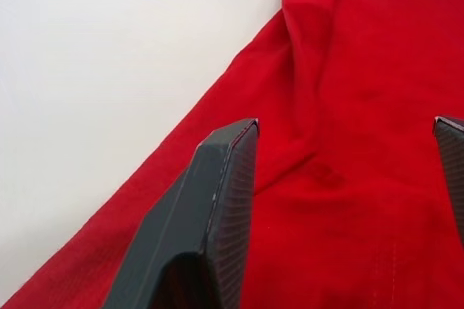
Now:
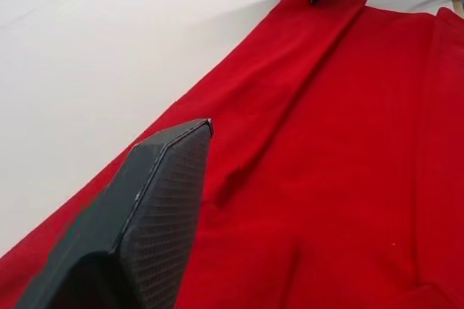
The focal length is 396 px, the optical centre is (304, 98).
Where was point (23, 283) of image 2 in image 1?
[94, 283]
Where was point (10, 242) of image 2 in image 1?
[68, 230]
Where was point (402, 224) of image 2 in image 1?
out of view
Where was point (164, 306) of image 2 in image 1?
on the gripper
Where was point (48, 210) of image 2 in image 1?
[107, 189]
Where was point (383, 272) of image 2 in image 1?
out of view
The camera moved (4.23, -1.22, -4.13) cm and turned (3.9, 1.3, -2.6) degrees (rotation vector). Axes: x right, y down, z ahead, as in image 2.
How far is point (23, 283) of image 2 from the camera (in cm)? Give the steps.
In image 1: (94, 283)
Lens distortion: small
Without the rotation = (94, 283) rotated by (-3.9, -1.3, 2.6) degrees = (66, 309)
Disparity in x = 66 - 23 = 43 px
Pixels from centre = 66 - 304 = -238 px
Depth = (focal length × move right - pixels from centre × move ahead) / disparity = (396 × 4.23 - (-238) × (-4.13)) / 43 = (1675.08 - 982.94) / 43 = 692.14 / 43 = 16.1 cm
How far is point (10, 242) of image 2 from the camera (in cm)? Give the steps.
In image 1: (68, 230)
Lens distortion: too large to triangulate
Depth ≈ 17.3 cm
